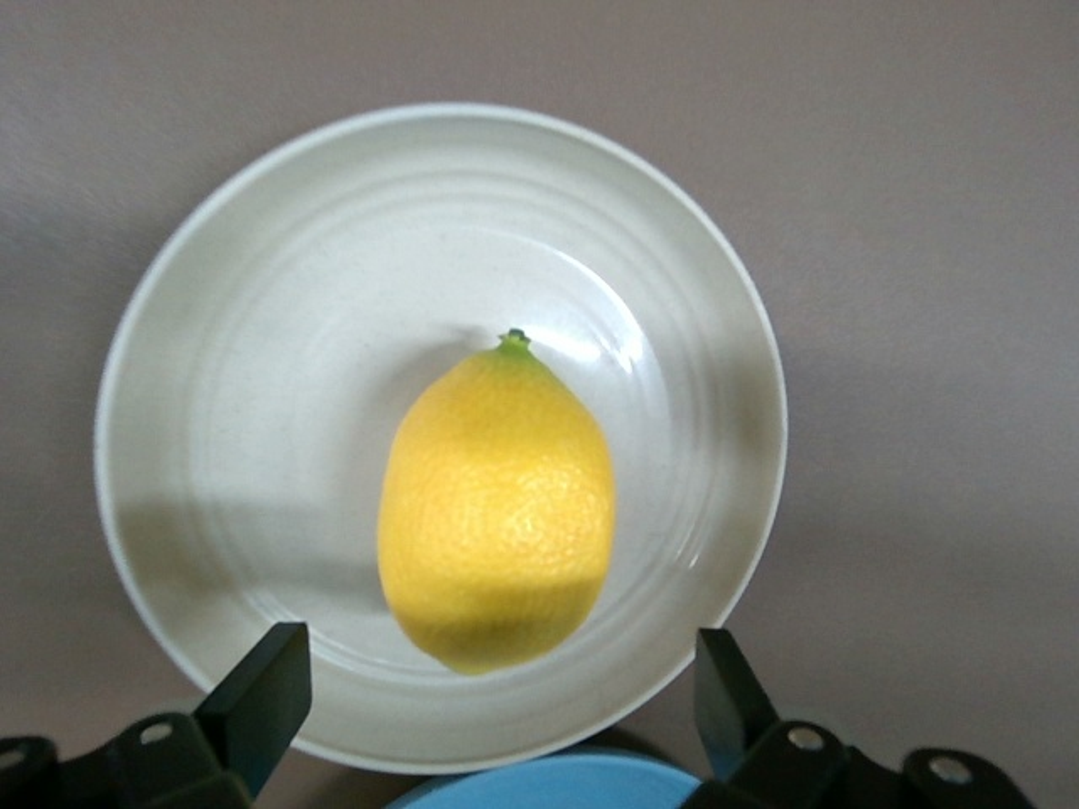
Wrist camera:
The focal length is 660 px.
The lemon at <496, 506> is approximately 70 mm in width.
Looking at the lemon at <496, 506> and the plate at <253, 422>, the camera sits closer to the lemon.
